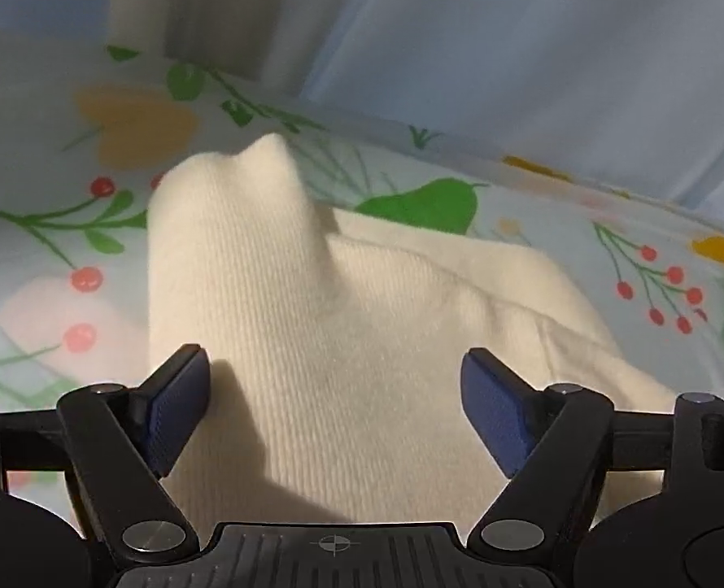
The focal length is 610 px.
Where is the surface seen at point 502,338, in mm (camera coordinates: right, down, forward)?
(49, 16, 211)

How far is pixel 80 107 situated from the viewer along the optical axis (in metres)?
0.27

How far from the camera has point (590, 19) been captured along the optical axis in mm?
343

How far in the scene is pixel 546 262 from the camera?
28.6 cm

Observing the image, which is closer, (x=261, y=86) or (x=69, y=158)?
(x=69, y=158)

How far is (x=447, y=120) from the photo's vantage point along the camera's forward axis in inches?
15.87

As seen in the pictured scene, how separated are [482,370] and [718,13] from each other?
36.2 centimetres

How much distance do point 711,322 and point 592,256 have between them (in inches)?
3.91

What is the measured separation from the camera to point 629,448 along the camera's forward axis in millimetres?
89

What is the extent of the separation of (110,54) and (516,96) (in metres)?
0.26

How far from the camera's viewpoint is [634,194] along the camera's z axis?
0.45m

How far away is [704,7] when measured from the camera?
1.085 feet

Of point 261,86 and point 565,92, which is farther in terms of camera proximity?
point 565,92

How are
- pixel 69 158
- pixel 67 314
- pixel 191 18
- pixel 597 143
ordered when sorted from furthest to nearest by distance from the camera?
pixel 597 143, pixel 191 18, pixel 69 158, pixel 67 314

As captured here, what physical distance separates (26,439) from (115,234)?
0.17 m

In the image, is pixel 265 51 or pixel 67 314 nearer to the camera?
pixel 67 314

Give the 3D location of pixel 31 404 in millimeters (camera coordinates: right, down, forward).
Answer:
(-109, 40, 180)

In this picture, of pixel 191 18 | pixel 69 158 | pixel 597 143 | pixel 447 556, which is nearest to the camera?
pixel 447 556

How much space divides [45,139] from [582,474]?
0.860 feet

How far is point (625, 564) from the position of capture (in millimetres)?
60

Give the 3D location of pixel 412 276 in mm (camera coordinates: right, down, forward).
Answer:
(17, -6, 213)

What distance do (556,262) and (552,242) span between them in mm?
14

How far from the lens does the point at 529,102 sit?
1.300 ft
